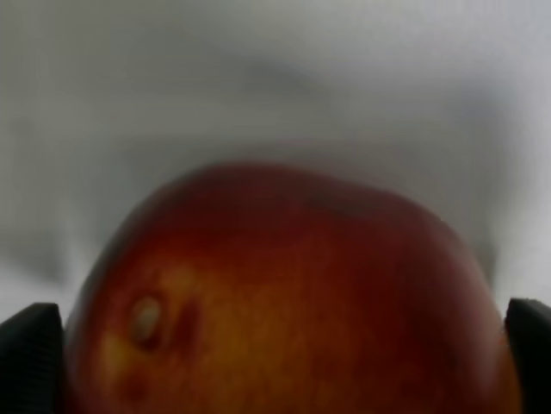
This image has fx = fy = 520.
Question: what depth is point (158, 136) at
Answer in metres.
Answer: ~0.110 metres

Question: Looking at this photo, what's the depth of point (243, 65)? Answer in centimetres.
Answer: ~10.3 centimetres

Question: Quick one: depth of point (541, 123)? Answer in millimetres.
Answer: ~103 millimetres

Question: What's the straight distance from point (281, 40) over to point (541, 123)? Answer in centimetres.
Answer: ~5.3 centimetres

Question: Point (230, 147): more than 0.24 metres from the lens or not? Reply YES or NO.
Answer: NO

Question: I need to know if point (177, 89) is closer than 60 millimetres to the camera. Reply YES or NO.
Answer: NO

